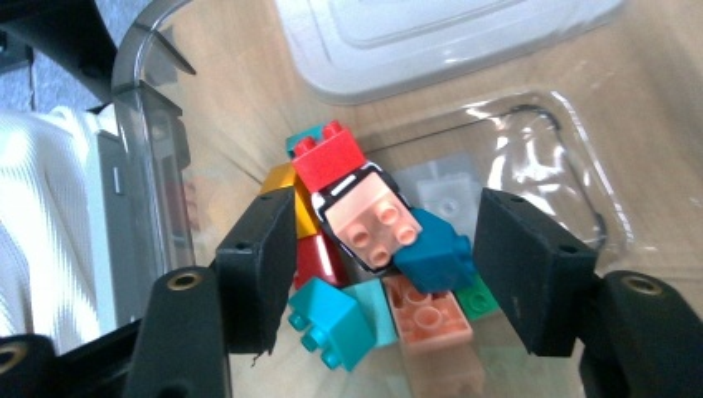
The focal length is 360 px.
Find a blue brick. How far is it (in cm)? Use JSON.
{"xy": [431, 252], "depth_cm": 16.5}
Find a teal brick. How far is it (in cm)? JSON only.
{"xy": [327, 319], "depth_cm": 15.5}
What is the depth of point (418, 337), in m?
0.162
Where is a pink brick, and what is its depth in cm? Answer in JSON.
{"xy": [370, 223], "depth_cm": 16.3}
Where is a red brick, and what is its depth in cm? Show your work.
Location: (329, 156)
Opposite edges: (298, 174), (354, 139)
Size in the image = √((354 - 298)² + (174 - 139)²) = 66 px
True size ≈ 3.2 cm
Depth = focal length · true size / size in the image = 360 · 3.2 / 66 = 17.5 cm
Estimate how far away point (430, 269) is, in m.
0.170
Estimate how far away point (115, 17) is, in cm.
105.9
